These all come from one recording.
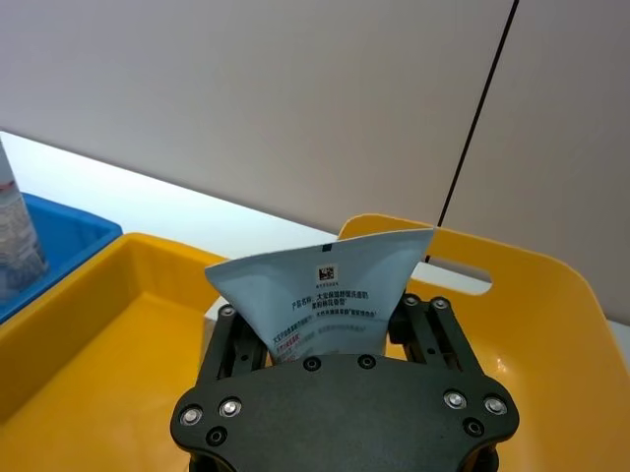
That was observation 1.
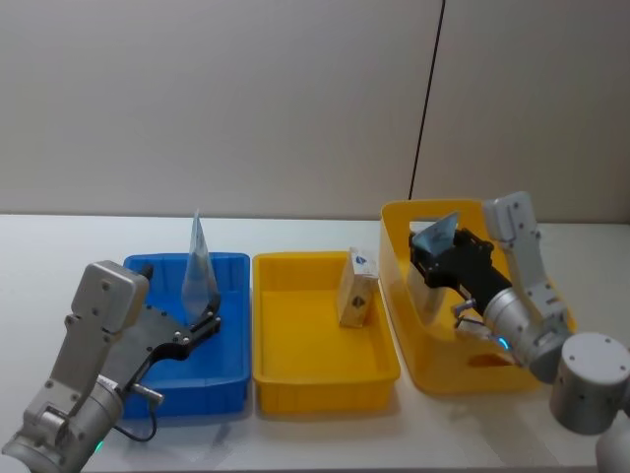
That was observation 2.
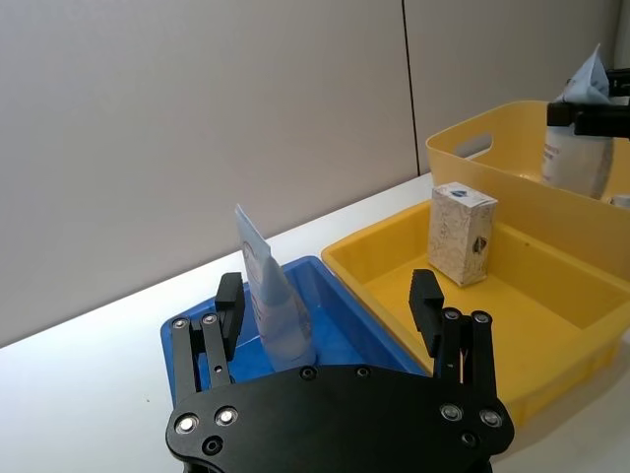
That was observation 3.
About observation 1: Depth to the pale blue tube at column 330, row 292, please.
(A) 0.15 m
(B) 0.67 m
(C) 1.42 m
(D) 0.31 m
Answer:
A
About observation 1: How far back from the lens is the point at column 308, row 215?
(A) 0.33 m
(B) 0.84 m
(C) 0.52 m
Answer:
C
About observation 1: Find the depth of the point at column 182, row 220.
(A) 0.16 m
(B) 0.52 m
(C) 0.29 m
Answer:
B
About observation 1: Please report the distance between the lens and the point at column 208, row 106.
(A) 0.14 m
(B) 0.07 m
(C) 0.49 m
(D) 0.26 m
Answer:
C
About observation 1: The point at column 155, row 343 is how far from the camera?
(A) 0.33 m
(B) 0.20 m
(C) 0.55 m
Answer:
A
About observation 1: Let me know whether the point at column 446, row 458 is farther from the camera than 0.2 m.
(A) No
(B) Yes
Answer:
A
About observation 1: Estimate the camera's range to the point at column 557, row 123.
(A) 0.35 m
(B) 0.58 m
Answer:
A
